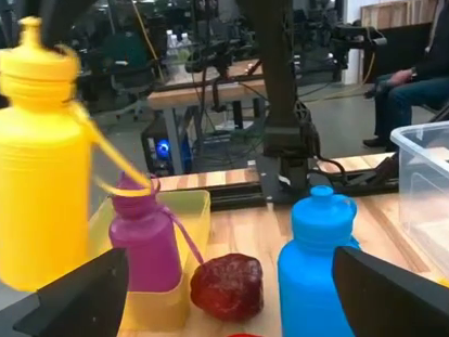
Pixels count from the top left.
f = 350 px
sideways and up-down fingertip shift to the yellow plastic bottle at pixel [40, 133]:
11.5 centimetres to the left and 1.6 centimetres up
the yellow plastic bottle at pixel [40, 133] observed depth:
22.2 centimetres
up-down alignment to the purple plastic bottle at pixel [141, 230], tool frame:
10.7 centimetres down
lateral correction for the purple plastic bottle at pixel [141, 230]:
7.8 centimetres to the left
